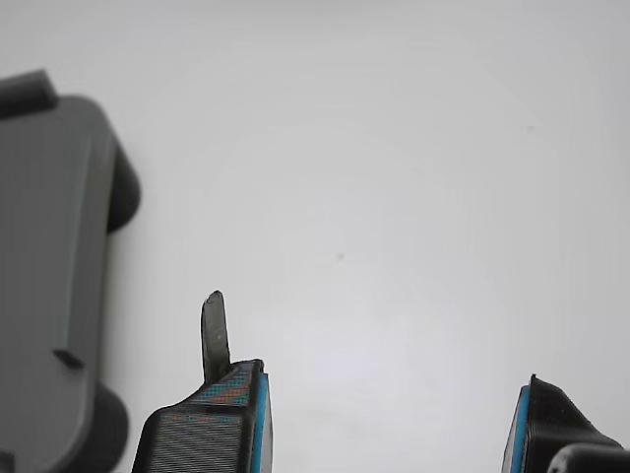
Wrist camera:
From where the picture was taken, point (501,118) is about 33 centimetres away.
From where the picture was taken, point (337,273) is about 30 centimetres away.
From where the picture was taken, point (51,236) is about 25 centimetres away.
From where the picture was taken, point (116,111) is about 34 centimetres away.
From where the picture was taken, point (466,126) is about 33 centimetres away.
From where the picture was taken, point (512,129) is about 33 centimetres away.
